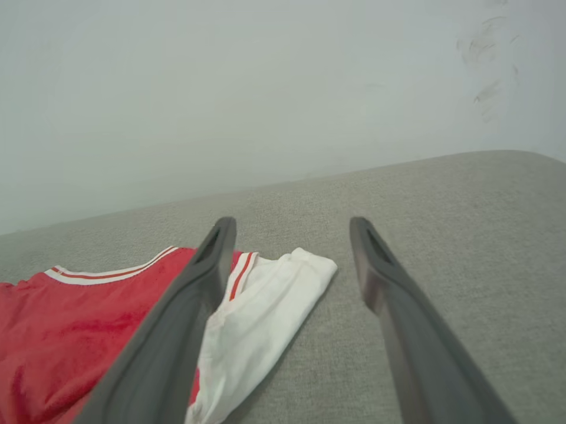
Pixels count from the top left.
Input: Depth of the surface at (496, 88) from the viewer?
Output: roughly 20.1 in
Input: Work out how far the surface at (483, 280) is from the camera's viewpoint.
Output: roughly 8.2 in
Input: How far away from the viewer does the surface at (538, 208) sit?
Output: roughly 10.5 in
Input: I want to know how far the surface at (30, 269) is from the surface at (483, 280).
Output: roughly 18.8 in
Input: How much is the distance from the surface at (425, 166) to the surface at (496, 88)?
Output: roughly 11.5 in
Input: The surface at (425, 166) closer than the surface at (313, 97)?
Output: yes
